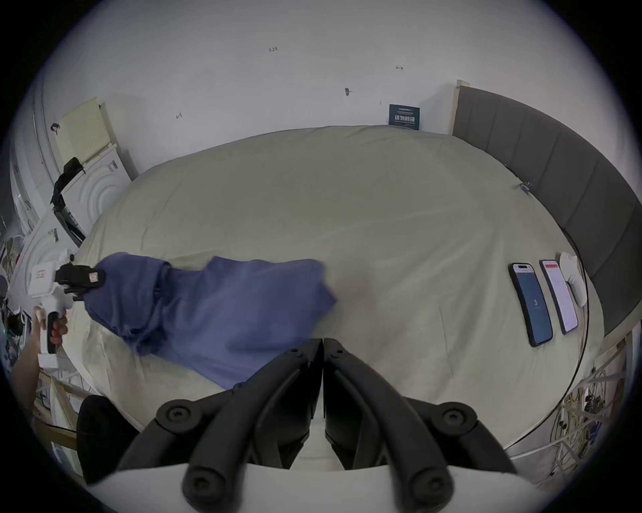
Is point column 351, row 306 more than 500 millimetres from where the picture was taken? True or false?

false

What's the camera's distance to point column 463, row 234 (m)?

0.268 metres

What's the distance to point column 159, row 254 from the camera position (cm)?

29.9 centimetres

